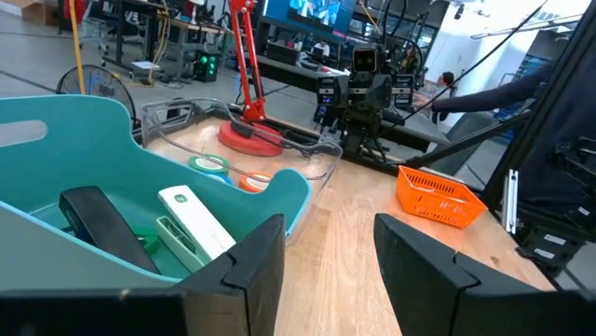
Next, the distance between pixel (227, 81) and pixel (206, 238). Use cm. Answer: 525.3
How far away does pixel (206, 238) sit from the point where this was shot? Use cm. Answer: 28.3
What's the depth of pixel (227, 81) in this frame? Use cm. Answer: 515.4
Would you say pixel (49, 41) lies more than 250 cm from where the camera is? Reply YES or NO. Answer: YES.
